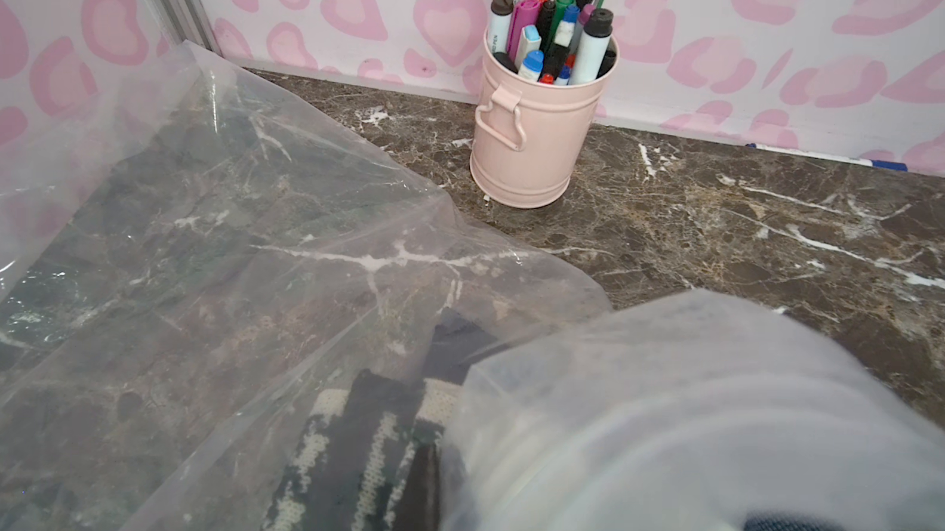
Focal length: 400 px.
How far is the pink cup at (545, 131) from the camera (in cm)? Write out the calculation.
True size ≈ 8.0 cm
Opposite edges: (476, 125), (585, 136)
Apparent size = sqrt((585 - 476)^2 + (136 - 125)^2) = 110 px
Depth = focal length * true size / apparent size = 400 * 8.0 / 110 = 29.1 cm
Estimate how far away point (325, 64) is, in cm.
46.1
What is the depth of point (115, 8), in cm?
37.7
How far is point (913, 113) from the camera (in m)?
0.370
